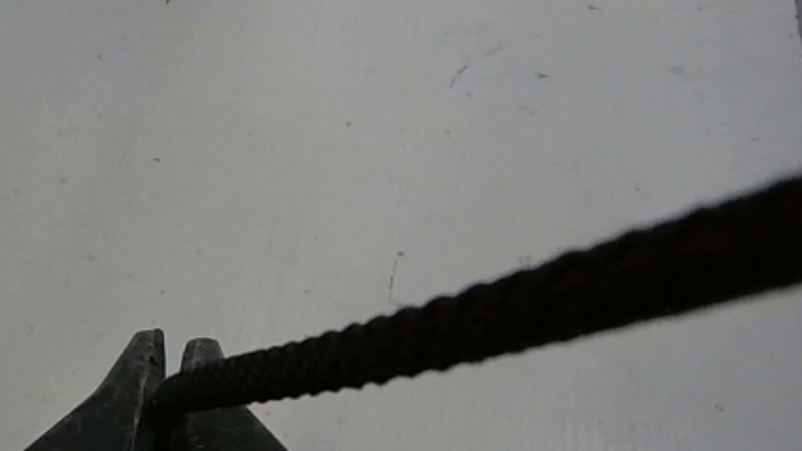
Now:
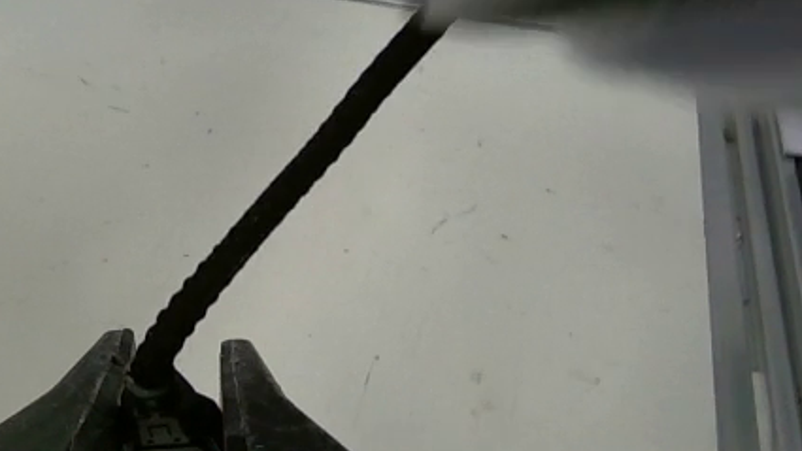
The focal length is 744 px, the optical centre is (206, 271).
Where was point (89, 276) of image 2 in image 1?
[46, 203]
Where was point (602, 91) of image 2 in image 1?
out of view
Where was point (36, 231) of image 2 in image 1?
out of view
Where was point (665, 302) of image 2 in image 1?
[755, 129]
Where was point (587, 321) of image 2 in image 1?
[658, 168]
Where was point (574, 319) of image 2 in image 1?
[640, 168]
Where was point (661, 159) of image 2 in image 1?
out of view
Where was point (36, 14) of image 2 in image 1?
out of view
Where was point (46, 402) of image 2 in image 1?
on the gripper
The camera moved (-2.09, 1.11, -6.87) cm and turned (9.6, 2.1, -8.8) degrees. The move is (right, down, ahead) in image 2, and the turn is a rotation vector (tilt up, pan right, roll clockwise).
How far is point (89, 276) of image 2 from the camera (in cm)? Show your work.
Match in image 1: (46, 203)
Lens distortion: small
Without the rotation = (46, 203) rotated by (-9.6, -2.1, 8.8) degrees = (21, 302)
Disparity in x = 21 - 89 = -68 px
Pixels from centre = 21 - 206 = -185 px
Depth = (focal length · move right - pixels from centre · move ahead) / disparity = (744 · (-2.09) - (-185) · (-6.87)) / (-68) = (-1554.96 - 1270.95) / (-68) = -2825.91 / (-68) = 41.6 cm
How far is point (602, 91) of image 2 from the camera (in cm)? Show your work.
Match in image 1: out of view, so can't triangulate
Estimated depth ≈ 50.4 cm
